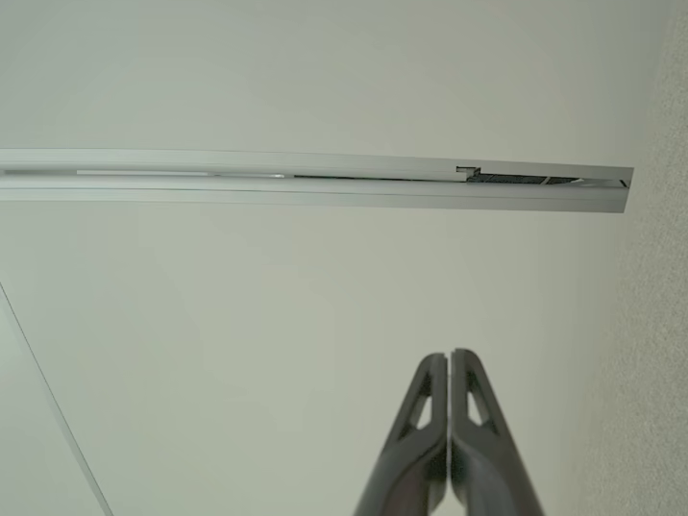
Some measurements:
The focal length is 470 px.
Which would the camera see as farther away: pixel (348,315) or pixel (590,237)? Pixel (348,315).
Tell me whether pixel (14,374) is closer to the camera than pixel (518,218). No.
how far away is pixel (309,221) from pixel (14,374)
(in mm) Roughly 575 mm.
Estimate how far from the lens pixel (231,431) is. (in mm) Roughly 877 mm.
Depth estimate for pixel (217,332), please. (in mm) Roughly 810 mm.
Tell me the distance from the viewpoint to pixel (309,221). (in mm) Roughly 727 mm.
